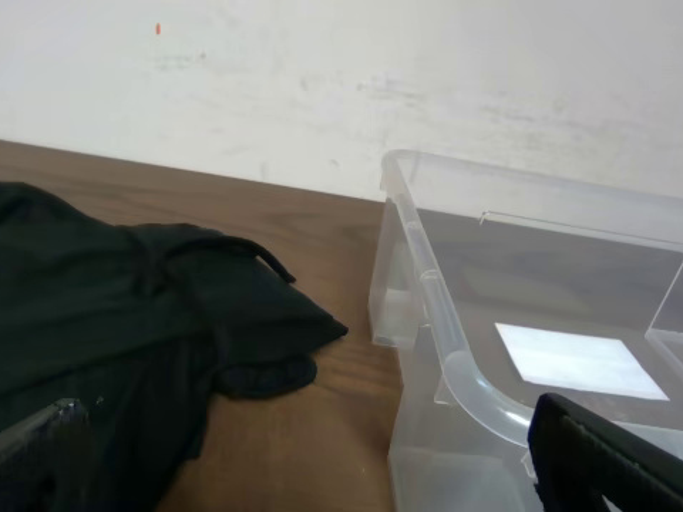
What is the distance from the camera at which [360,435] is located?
302mm

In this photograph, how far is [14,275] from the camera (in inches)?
10.48

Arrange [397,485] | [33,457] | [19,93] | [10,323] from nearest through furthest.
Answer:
[33,457] → [10,323] → [397,485] → [19,93]

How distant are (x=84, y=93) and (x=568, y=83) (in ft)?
1.923

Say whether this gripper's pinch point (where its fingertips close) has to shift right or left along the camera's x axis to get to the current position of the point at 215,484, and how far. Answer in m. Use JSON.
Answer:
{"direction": "left", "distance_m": 0.061}

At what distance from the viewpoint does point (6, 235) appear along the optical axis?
29.1 cm

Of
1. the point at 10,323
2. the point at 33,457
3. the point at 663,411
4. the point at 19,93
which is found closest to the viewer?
the point at 33,457

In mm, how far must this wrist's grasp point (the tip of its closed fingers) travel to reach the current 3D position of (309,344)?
247

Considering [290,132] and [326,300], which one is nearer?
[326,300]

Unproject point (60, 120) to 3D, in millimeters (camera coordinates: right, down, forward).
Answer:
(-363, -176, 563)

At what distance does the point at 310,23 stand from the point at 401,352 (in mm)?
376

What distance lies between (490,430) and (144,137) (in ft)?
1.837

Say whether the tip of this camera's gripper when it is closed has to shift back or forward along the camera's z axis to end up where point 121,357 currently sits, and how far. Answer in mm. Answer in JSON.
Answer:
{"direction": "forward", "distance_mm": 147}

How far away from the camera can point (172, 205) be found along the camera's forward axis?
514 mm

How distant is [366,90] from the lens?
21.89 inches

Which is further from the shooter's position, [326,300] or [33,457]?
[326,300]

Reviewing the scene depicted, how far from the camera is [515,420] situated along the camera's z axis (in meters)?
0.159

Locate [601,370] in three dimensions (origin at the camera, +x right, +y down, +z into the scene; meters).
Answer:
(0.209, 0.093, 0.393)

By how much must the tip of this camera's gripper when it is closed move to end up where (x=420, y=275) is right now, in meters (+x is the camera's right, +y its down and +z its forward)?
(0.047, -0.025, 0.134)

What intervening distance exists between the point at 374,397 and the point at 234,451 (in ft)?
0.357

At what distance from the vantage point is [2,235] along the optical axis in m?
0.291

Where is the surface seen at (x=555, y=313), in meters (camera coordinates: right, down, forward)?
(0.200, 0.054, 0.452)

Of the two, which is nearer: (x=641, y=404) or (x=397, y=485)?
(x=397, y=485)

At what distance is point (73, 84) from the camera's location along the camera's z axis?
21.29 inches

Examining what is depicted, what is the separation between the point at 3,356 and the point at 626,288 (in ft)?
1.635

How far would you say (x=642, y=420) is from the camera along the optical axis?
355mm

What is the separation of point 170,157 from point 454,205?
0.385 m
